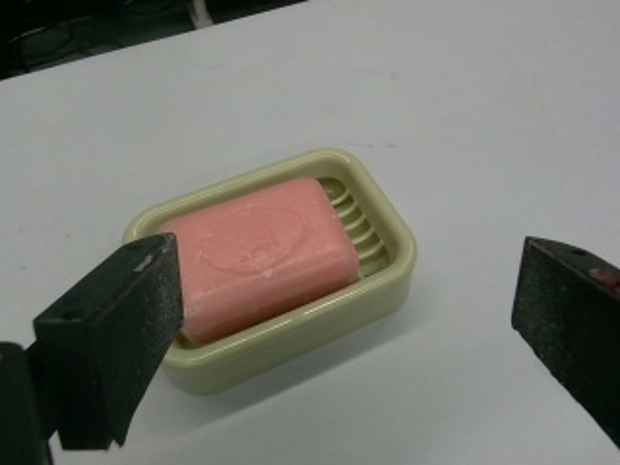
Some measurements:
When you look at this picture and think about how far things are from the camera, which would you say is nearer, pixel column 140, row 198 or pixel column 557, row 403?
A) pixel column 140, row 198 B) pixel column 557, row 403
B) pixel column 557, row 403
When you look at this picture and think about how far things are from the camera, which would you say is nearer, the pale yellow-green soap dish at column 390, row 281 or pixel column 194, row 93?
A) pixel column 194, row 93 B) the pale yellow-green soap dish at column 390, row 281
B) the pale yellow-green soap dish at column 390, row 281
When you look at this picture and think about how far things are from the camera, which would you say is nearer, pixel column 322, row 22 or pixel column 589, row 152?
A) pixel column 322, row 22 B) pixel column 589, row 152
B) pixel column 589, row 152
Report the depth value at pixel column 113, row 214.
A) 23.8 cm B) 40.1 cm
A) 23.8 cm
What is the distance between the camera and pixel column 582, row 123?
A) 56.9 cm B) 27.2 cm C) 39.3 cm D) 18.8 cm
B) 27.2 cm
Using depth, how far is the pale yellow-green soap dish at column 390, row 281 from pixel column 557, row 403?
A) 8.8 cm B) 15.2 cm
A) 8.8 cm
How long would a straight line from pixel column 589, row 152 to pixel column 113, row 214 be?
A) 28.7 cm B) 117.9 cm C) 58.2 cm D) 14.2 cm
A) 28.7 cm
